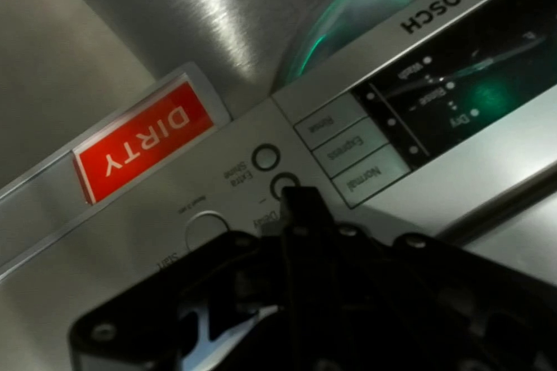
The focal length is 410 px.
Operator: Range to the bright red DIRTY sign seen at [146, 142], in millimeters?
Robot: 220 mm
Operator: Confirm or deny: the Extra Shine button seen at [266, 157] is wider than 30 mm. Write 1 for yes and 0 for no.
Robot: 0
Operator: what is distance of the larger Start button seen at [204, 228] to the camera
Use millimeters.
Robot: 185 mm
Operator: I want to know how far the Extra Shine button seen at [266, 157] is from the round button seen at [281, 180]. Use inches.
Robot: 0.5 in
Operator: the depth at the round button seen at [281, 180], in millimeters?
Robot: 180 mm
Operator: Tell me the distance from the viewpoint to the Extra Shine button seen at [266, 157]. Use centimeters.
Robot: 18.5 cm
